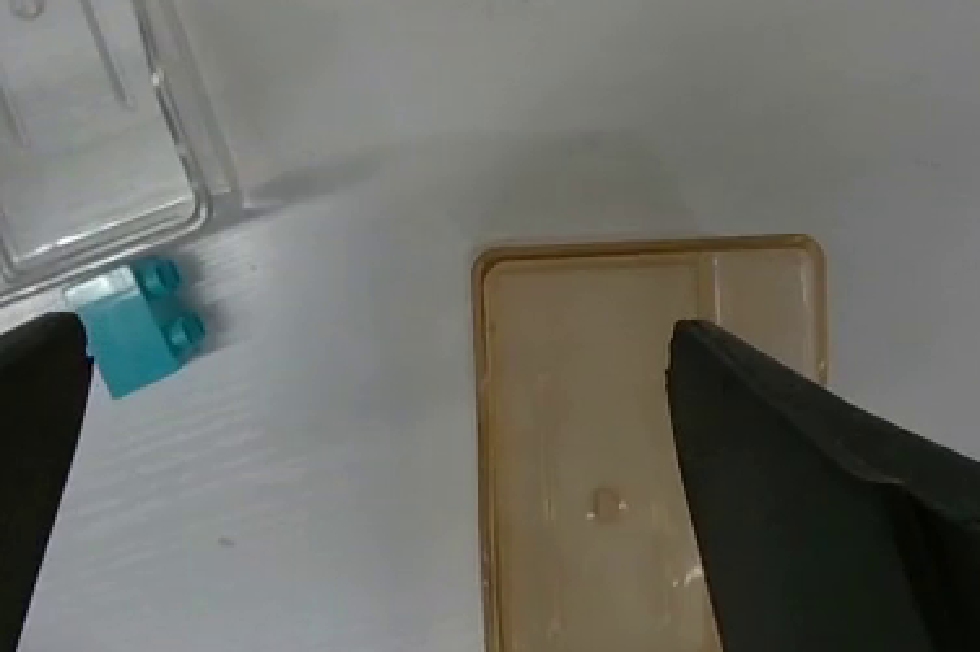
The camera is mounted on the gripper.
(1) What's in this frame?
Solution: A teal toy brick sits beside a clear plastic container on a white surface, with an amber translucent plastic tray or lid to the right and two dark gripper fingers in the foreground.
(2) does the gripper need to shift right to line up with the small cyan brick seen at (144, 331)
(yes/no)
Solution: no
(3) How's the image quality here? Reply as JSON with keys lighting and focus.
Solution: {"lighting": "dim but usable", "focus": "slightly soft"}
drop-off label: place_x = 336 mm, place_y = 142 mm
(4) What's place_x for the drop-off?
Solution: 336 mm
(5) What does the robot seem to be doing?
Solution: It looks like a pick-and-place job, probably moving the toy brick into one of the containers.
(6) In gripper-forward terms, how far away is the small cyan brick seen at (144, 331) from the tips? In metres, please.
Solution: 0.06
